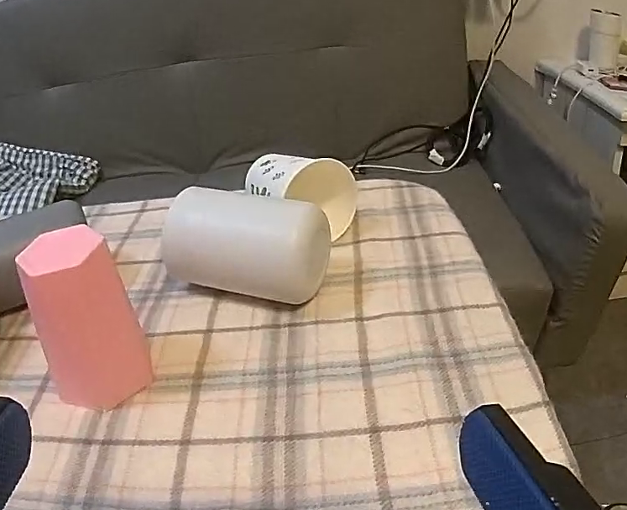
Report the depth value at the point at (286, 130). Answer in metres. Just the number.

1.041

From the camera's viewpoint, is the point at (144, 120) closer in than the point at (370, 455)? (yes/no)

No

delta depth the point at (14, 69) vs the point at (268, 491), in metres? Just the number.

0.738

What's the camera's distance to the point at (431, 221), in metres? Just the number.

0.443

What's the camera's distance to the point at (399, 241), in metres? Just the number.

0.419

